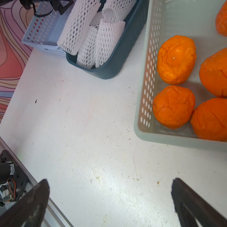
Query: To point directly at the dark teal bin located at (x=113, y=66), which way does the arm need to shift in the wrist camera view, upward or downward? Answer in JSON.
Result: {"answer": "up"}
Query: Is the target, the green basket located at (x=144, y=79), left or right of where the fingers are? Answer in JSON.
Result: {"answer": "right"}
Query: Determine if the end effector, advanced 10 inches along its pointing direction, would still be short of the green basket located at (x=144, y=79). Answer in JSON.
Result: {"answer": false}
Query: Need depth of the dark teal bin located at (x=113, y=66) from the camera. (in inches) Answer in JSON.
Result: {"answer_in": 12}
